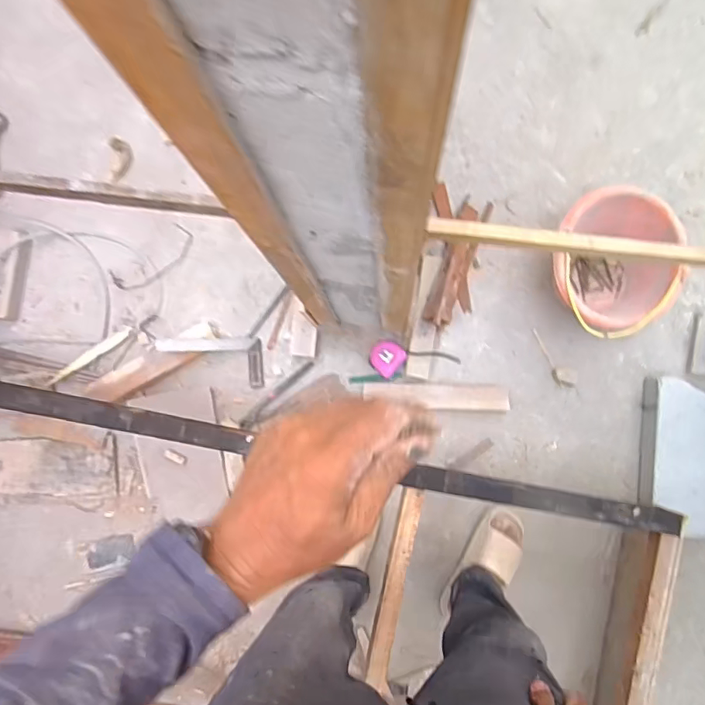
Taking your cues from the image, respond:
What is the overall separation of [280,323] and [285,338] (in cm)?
3.7

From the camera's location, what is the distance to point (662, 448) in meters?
1.156

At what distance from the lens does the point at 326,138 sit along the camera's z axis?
367mm

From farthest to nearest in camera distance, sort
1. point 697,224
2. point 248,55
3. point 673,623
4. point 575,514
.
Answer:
point 697,224 → point 673,623 → point 575,514 → point 248,55

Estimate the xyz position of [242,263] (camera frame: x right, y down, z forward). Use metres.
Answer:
(-0.253, -0.202, 1.319)

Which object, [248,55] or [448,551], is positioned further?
[448,551]

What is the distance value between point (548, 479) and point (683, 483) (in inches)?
12.19

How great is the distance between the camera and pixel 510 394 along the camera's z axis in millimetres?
1246

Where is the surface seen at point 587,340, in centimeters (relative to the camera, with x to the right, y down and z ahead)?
(57.8, -2.7, 123.4)

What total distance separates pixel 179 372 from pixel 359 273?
2.370 feet

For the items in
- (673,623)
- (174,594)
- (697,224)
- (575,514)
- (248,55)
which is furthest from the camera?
(697,224)

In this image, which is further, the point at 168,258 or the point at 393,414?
the point at 168,258

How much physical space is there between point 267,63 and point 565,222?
97.3cm

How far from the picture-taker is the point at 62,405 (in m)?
1.039

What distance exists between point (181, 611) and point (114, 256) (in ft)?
3.989

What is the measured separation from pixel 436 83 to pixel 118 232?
1.209 meters

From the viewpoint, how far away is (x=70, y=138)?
1385 millimetres

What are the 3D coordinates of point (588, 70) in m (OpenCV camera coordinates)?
(0.613, -0.719, 1.372)

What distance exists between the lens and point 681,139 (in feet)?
4.383

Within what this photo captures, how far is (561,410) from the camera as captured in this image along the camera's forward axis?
1231mm

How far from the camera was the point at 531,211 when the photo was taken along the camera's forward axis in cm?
128.1

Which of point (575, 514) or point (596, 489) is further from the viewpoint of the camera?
point (596, 489)

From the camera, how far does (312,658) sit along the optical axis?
0.619 metres
